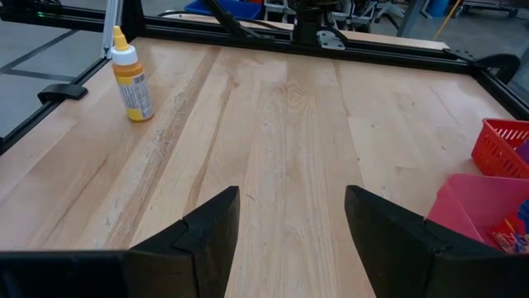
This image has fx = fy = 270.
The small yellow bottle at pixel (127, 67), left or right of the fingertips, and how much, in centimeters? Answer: 17.4 cm to the left, roughly.
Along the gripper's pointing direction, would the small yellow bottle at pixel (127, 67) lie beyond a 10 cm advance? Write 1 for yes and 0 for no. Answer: 1
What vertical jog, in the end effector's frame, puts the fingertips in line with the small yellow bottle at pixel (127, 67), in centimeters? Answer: Shift 3.8 cm up.
